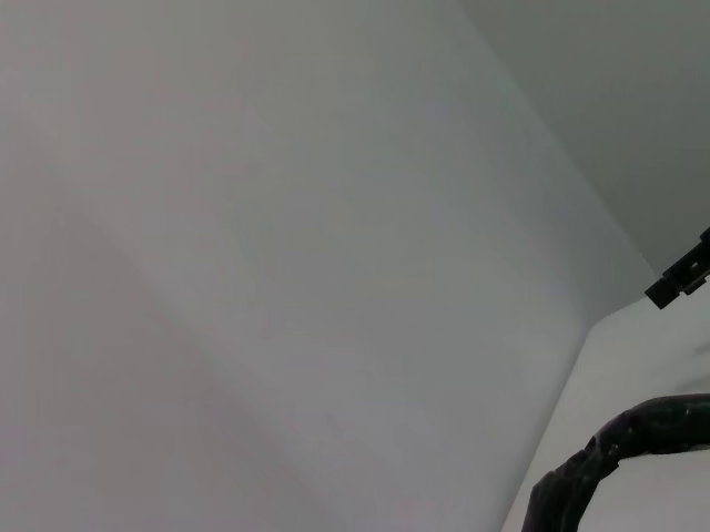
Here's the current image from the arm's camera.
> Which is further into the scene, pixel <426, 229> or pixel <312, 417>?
Pixel <426, 229>
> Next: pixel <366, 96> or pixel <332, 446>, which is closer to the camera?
Pixel <332, 446>
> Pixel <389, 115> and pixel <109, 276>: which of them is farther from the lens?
Pixel <389, 115>
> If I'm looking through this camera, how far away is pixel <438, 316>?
~50.7 cm
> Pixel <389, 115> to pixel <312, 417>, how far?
~27.6 cm
